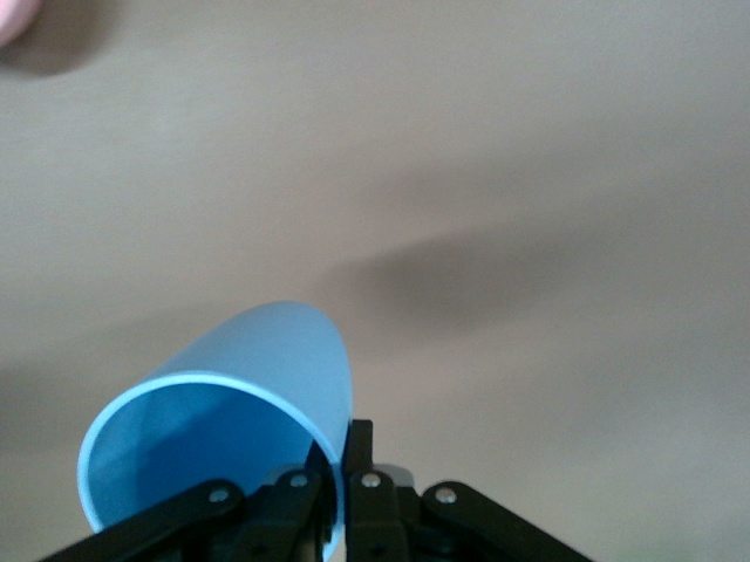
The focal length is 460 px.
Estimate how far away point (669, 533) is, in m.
0.490
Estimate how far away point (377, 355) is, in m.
0.389
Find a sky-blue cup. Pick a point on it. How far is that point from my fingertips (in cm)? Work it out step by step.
Where the fingertips would meet: pixel (348, 447), depth: about 16.4 cm
Sky-blue cup: pixel (236, 409), depth: about 20.8 cm
Forward = object depth - fingertip depth = 20.8 - 16.4 = 4.4 cm
Right of the fingertips: about -5.4 cm
Down from the fingertips: about -0.2 cm
Total distance = sqrt(forward^2 + right^2 + down^2) = sqrt(4.4^2 + (-5.4)^2 + (-0.2)^2) = 7.0 cm
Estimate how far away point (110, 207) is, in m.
0.332
